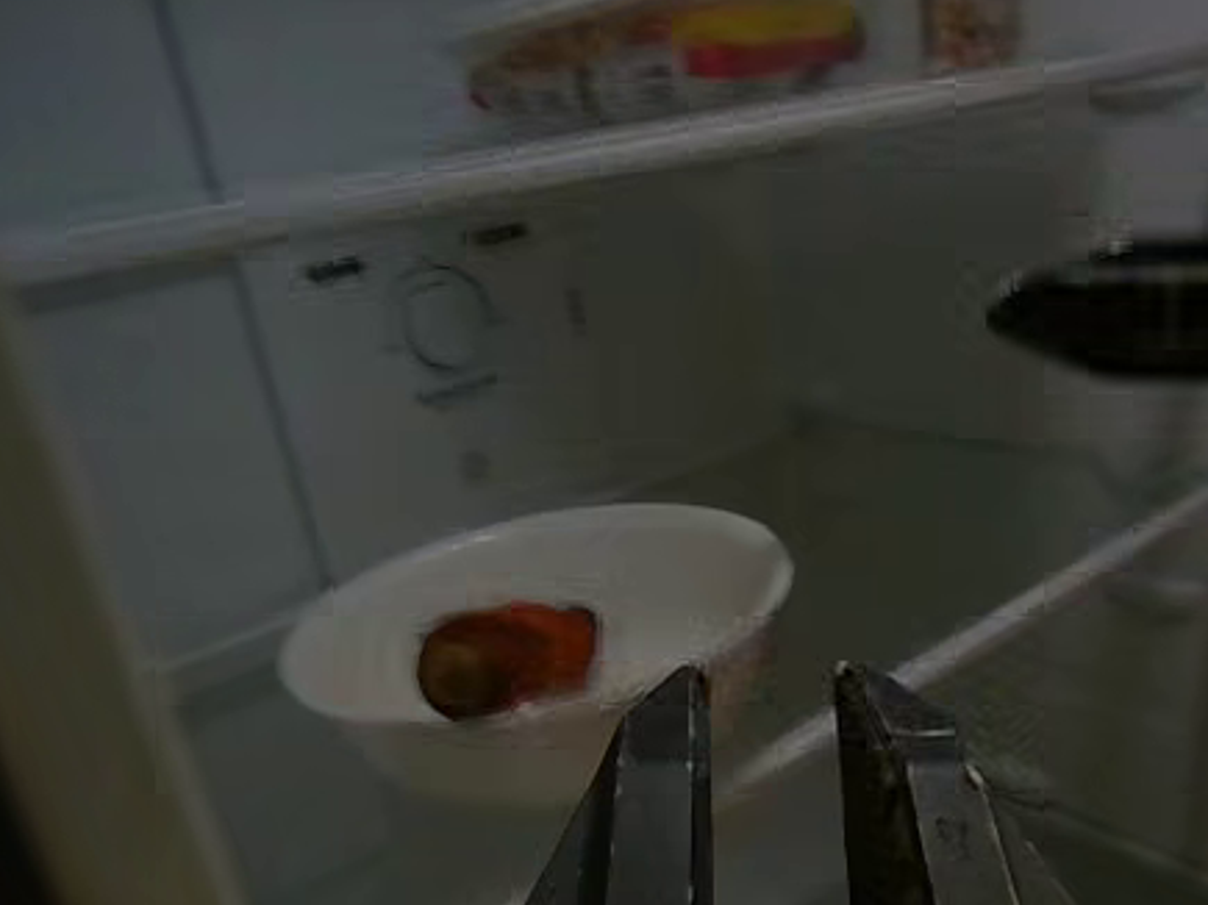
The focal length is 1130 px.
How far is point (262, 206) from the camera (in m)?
0.23
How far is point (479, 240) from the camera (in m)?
0.56
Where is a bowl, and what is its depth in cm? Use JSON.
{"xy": [684, 584], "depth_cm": 41.4}
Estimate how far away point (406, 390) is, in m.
0.55
